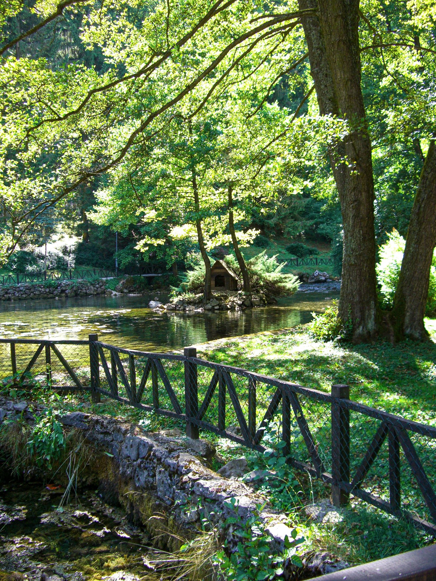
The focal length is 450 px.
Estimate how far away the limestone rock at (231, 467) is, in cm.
466.4
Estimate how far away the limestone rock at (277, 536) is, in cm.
336.1
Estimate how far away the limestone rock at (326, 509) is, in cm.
370.1
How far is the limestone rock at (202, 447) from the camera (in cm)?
525.4
